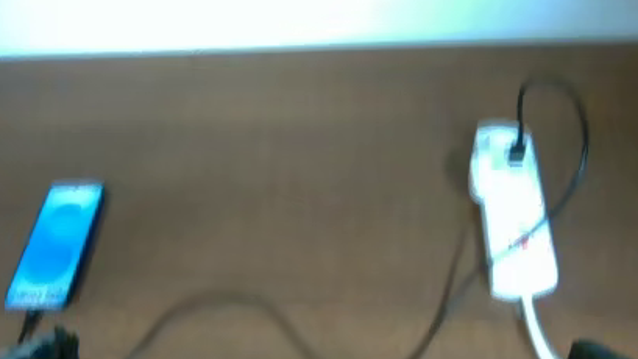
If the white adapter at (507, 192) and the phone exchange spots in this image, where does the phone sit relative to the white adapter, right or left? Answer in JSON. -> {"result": "right"}
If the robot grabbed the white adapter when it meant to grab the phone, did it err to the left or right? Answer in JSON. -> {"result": "right"}
